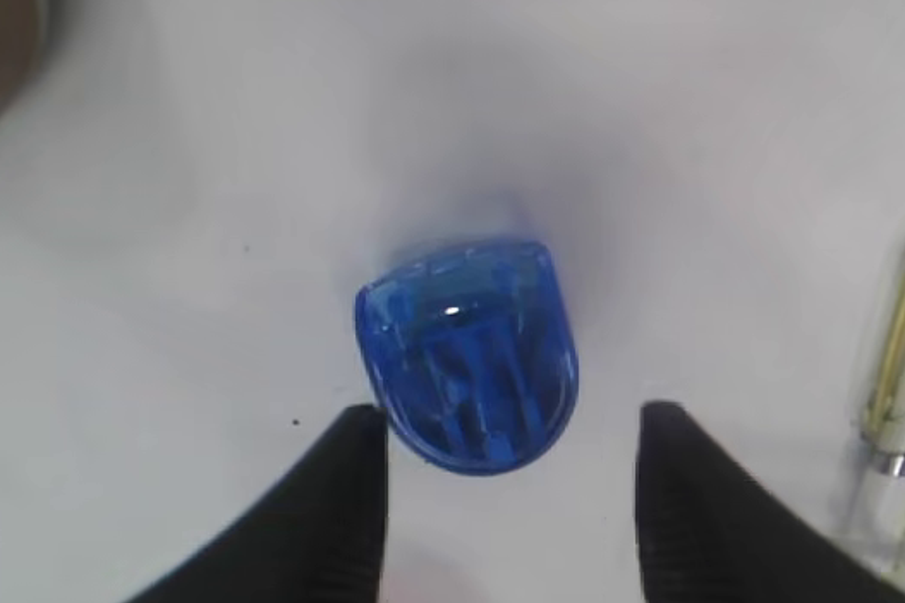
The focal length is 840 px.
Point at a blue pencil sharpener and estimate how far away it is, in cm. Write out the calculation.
Location: (466, 353)
Endpoints: (442, 247), (498, 472)
Size in pixels = √((498 − 442)² + (472 − 247)²) = 232 px
Real size ≈ 4.1 cm
Distance from the camera = focal length × real size ÷ size in pixels = 840 × 4.1 ÷ 232 = 14.8 cm
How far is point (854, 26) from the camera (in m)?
0.15
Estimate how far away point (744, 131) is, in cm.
15.1
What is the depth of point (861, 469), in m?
0.18
